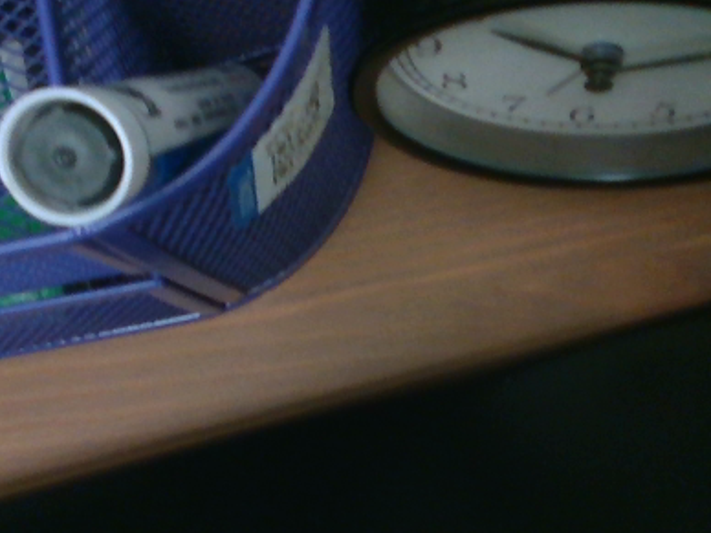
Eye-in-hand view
Question: Point to the white tube, then give the depth in centimeters. Write "N/A" for anything that's not in the picture.
Answer: (116, 147), 15cm

Question: depth of the point at (579, 65)
A rough figure will do.
Answer: Maybe 21cm.

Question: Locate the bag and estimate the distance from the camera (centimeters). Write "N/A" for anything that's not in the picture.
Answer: N/A

